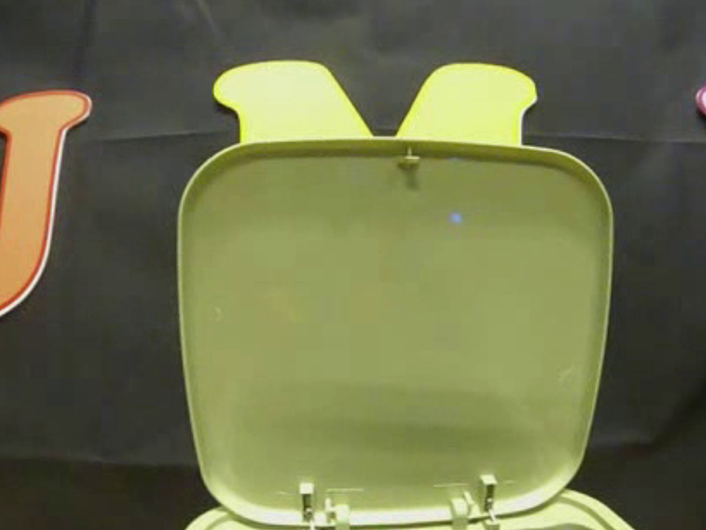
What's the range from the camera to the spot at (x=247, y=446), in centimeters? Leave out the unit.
22.4

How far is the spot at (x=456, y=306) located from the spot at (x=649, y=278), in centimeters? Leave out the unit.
44.0

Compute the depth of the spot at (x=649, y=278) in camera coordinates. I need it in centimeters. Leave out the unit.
55.3

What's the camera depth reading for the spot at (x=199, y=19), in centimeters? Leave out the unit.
54.5

